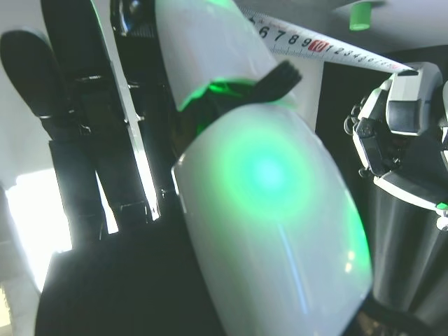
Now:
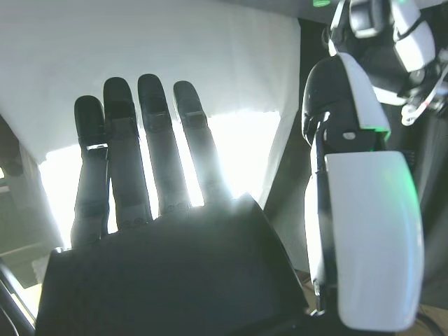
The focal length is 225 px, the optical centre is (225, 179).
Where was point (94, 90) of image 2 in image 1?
hidden
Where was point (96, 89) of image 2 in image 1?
hidden
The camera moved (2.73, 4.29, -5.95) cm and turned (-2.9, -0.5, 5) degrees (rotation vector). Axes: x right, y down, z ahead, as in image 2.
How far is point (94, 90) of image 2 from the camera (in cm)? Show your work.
Same point in image 1: hidden, so can't triangulate
Estimated depth ≈ 34.8 cm
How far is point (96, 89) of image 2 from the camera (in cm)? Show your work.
Same point in image 1: hidden, so can't triangulate
Estimated depth ≈ 34.9 cm
